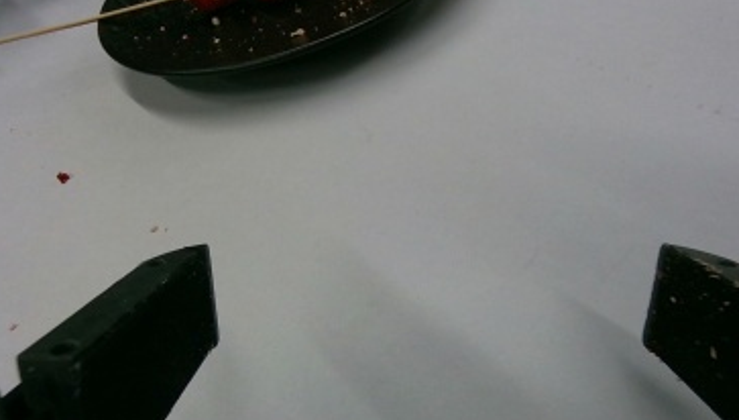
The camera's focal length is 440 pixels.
Pixel (279, 176) and the stick at (47, 29) sit about 24.7 cm from each other.
Pixel (538, 45) lies at roughly 18.0 cm from the camera.
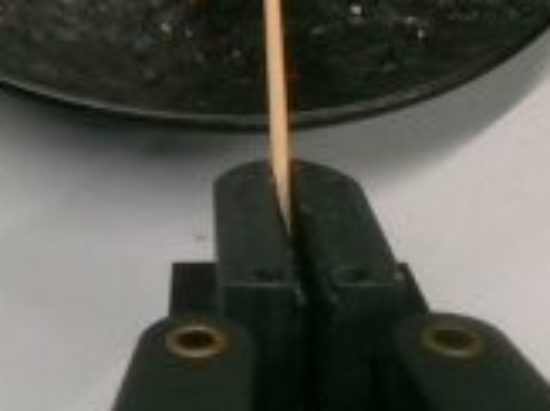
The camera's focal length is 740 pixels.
Pixel (210, 160) and pixel (467, 92) sit about 6.4 cm from each other.
Pixel (467, 92) lies at roughly 17.6 cm from the camera.
